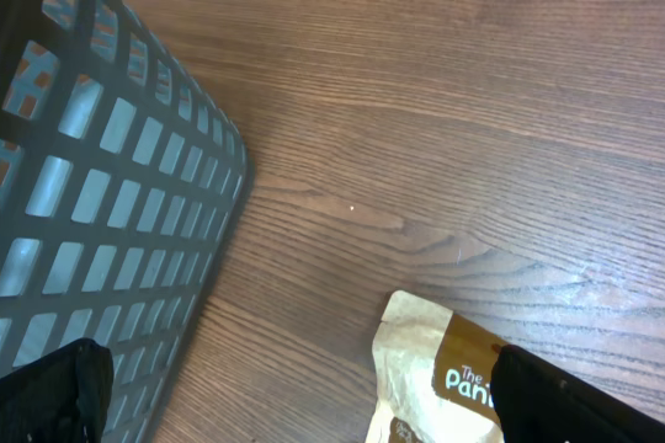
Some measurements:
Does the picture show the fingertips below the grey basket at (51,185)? Yep.
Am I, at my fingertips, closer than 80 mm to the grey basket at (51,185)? Nope.
